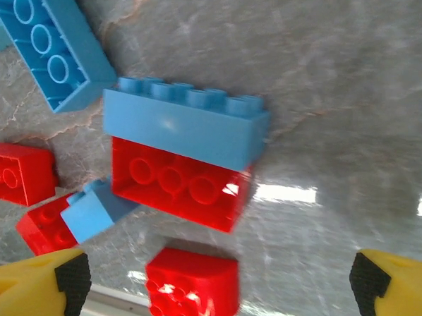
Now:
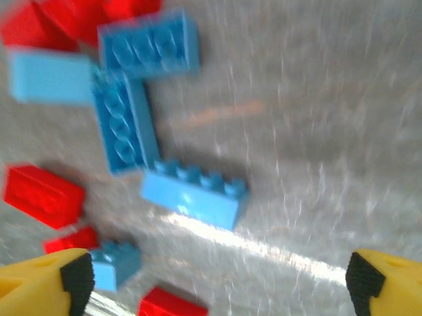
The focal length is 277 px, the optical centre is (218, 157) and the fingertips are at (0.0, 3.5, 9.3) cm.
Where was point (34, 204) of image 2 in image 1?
out of view
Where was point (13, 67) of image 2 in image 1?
out of view
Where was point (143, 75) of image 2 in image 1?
out of view
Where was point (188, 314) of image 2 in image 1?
[211, 271]
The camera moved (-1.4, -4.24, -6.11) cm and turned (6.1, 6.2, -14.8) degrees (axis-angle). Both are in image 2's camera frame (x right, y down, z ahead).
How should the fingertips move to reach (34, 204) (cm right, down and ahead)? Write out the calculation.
In image 1: out of view, so can't triangulate
Depth ≈ 22.0 cm
Right of the camera ≈ -14.9 cm
Down from the camera ≈ 3.8 cm
From the fingertips = (right, down, depth) − fingertips = (-14.9, 3.8, 22.0) − (0.0, 3.5, 9.3) = (-14.9, 0.3, 12.7) cm
Is that point where the fingertips would close? no
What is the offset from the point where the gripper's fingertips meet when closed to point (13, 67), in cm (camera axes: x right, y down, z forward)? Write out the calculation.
In image 1: out of view, so can't triangulate
Depth ≈ 17.9 cm
Right of the camera ≈ -13.4 cm
Down from the camera ≈ -5.9 cm
From the fingertips = (right, down, depth) − fingertips = (-13.4, -5.9, 17.9) − (0.0, 3.5, 9.3) = (-13.4, -9.4, 8.6) cm
Is that point where the fingertips would close? no
